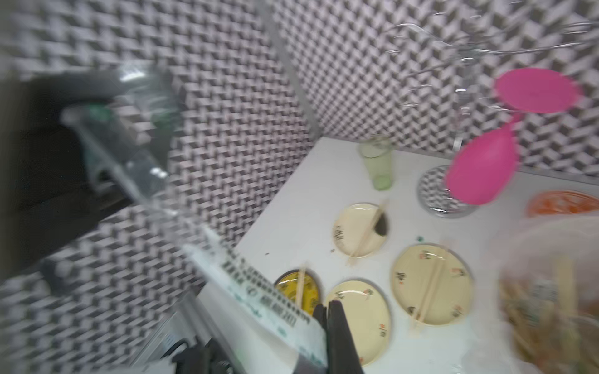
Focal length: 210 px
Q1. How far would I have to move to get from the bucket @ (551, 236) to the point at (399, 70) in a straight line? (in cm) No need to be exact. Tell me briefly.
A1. Estimated: 43 centimetres.

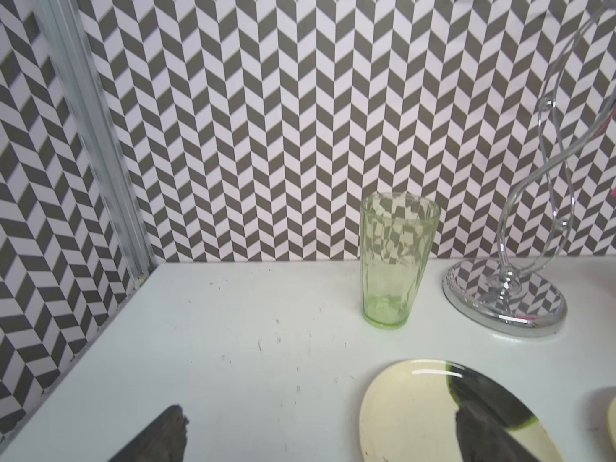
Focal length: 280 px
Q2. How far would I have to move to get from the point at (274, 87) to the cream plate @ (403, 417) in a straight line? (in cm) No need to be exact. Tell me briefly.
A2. Estimated: 41 centimetres.

